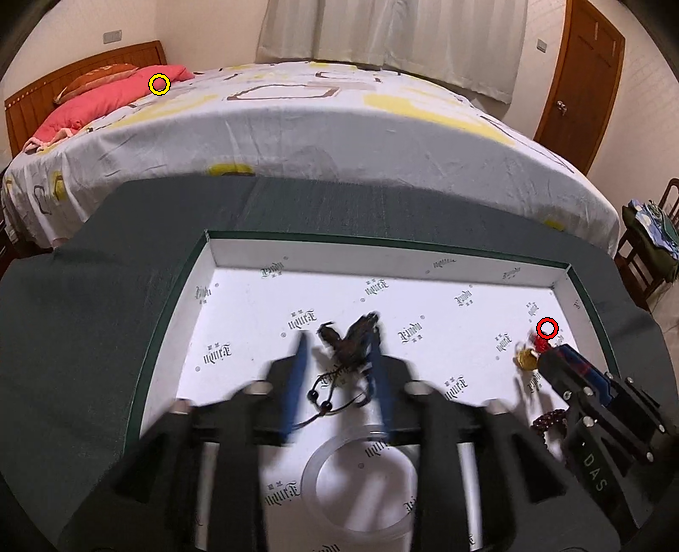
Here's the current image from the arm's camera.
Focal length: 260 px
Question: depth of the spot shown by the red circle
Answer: 174 mm

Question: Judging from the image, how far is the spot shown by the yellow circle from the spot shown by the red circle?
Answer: 1502 mm

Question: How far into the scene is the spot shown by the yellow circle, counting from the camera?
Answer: 749 mm

